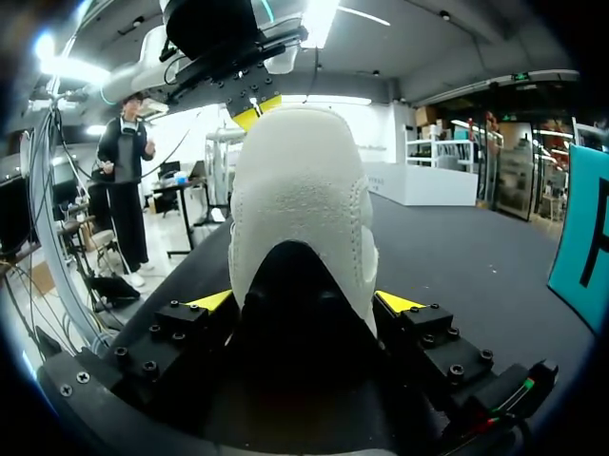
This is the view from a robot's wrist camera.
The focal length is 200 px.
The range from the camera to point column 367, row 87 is 4.0 m.
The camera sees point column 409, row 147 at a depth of 4.3 m.
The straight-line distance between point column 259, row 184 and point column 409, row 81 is 5.5 m.
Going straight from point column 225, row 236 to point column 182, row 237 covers 2.6 m.
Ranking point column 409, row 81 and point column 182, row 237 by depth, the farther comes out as point column 409, row 81.
